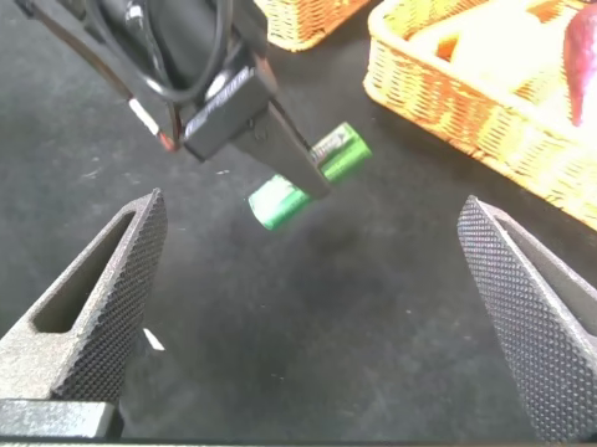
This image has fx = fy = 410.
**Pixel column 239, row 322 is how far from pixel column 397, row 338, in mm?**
109 millimeters.

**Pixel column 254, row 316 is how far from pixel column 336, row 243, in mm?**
81 millimeters.

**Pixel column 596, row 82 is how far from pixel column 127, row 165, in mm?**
389 millimeters.

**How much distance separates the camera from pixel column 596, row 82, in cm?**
31.5 centimeters.

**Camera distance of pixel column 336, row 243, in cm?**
30.7 centimeters.

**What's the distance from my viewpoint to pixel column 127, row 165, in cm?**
36.2 centimeters.

